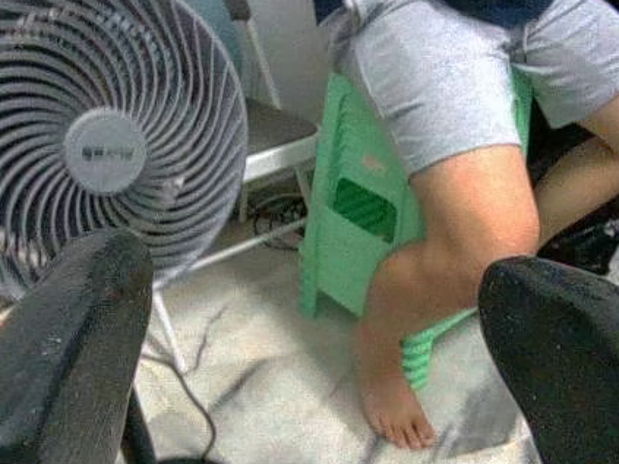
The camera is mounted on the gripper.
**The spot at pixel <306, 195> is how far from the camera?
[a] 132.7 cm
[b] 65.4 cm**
[a] 132.7 cm

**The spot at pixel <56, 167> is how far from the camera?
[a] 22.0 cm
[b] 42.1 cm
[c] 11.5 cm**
[b] 42.1 cm

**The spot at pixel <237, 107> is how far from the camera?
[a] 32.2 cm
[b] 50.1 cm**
[b] 50.1 cm

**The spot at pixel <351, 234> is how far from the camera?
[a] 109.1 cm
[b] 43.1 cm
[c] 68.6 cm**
[a] 109.1 cm

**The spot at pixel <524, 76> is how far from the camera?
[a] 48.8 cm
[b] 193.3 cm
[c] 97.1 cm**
[c] 97.1 cm

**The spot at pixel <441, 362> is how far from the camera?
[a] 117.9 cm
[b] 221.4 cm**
[a] 117.9 cm

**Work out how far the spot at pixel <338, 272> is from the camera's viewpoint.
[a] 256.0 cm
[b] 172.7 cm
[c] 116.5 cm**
[c] 116.5 cm

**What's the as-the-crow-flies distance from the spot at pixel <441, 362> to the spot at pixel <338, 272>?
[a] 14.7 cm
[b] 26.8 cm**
[b] 26.8 cm

